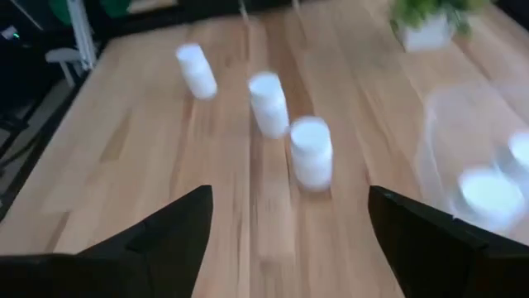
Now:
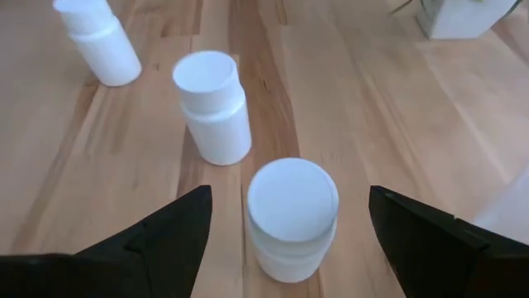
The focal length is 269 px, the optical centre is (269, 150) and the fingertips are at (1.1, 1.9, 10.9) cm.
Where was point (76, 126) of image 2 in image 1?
[186, 122]
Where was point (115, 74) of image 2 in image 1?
[205, 93]
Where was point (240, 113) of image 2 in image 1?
[282, 106]
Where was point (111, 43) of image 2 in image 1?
[204, 75]
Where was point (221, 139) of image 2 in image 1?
[273, 120]
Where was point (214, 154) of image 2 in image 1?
[268, 130]
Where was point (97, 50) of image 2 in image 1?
[197, 80]
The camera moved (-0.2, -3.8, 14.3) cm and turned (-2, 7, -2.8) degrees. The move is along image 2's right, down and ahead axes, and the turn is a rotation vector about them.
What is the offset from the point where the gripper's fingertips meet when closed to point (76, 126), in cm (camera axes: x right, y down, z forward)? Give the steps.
In image 1: (186, 122)
Lens distortion: small
Without the rotation = (186, 122) rotated by (2, -7, 2.8) degrees = (150, 106)
Shift in x = 150 - 76 = 74 px
Pixels from centre = 150 - 269 = -119 px
Depth = (focal length × move right - pixels from centre × move ahead) / shift = (269 × (-0.2) - (-119) × 14.3) / 74 = (-53.8 - (-1701.7)) / 74 = 1647.9 / 74 = 22.3 cm
Right of the camera ≈ -16.3 cm
Down from the camera ≈ -2.0 cm
From the fingertips = (right, down, depth) - fingertips = (-16.3, -2.0, 22.3) - (1.1, 1.9, 10.9) = (-17.4, -3.9, 11.4) cm
Between the fingers? no
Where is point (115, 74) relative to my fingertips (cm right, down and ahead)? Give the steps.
In image 1: (205, 93)
Lens distortion: small
Without the rotation = (205, 93) rotated by (2, -7, 2.8) degrees = (172, 77)
Shift in x = 172 - 115 = 57 px
Pixels from centre = 172 - 269 = -97 px
Depth = (focal length × move right - pixels from centre × move ahead) / shift = (269 × (-0.2) - (-97) × 14.3) / 57 = (-53.8 - (-1387.1)) / 57 = 1333.3 / 57 = 23.4 cm
Right of the camera ≈ -13.6 cm
Down from the camera ≈ -6.7 cm
From the fingertips = (right, down, depth) - fingertips = (-13.6, -6.7, 23.4) - (1.1, 1.9, 10.9) = (-14.7, -8.6, 12.5) cm
Between the fingers? no
